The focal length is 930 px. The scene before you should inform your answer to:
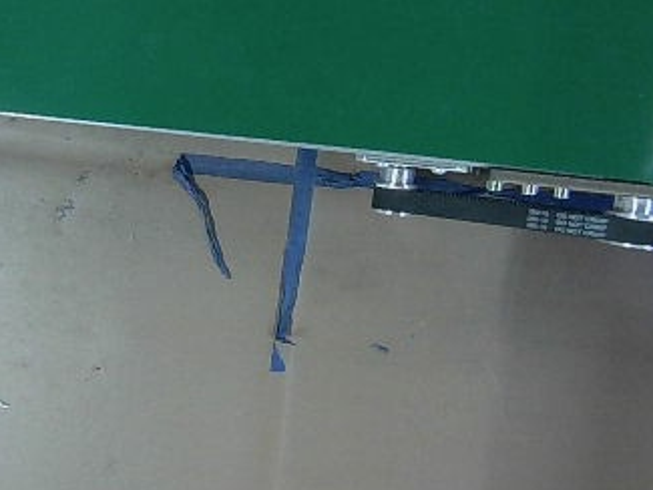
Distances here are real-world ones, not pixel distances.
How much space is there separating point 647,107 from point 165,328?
0.249 meters

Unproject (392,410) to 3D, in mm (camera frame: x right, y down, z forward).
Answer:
(34, 86, 489)

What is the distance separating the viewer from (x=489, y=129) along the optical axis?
15.73 inches

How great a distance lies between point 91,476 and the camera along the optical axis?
48.2cm

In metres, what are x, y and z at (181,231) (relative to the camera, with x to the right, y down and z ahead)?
(-0.073, -0.007, 0.466)

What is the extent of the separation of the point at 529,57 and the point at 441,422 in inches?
7.77

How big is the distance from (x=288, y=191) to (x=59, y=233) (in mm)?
118

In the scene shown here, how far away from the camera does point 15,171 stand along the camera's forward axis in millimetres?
454

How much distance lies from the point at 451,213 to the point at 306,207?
8.2 centimetres

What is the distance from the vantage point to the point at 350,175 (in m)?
0.468

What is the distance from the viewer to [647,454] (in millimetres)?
504

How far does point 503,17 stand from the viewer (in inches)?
15.48

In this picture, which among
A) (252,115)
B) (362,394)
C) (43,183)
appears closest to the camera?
(252,115)

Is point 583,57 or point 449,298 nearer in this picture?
point 583,57

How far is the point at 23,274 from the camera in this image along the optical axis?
462mm

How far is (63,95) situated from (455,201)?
0.579ft

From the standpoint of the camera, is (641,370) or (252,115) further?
(641,370)

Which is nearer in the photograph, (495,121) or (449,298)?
(495,121)

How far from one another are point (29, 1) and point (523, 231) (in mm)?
263

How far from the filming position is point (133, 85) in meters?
0.383

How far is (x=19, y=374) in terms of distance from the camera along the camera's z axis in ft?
1.543

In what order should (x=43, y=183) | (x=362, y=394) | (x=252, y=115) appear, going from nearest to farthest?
(x=252, y=115), (x=43, y=183), (x=362, y=394)

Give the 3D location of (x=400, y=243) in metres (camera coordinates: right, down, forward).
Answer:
(0.037, -0.001, 0.476)
